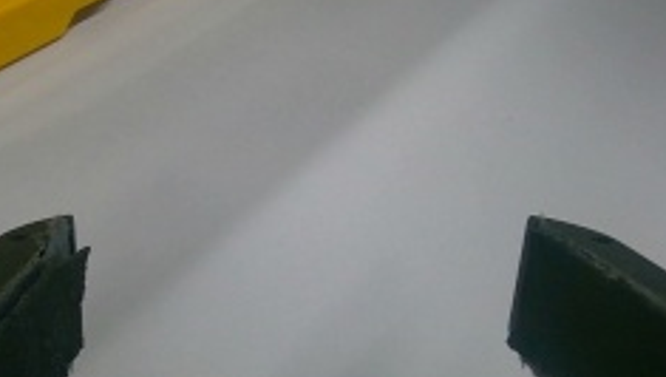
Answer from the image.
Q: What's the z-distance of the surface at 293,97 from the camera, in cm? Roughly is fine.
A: The camera is 25 cm from the surface at 293,97.
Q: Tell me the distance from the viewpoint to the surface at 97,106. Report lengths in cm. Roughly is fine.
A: It's about 23 cm away.
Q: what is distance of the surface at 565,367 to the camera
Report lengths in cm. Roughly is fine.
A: Depth: 9 cm.
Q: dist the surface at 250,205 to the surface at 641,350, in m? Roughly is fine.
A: Close to 0.15 m.
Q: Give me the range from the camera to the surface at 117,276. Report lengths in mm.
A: The depth is 184 mm.
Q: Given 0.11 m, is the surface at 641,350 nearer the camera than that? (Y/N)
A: Y
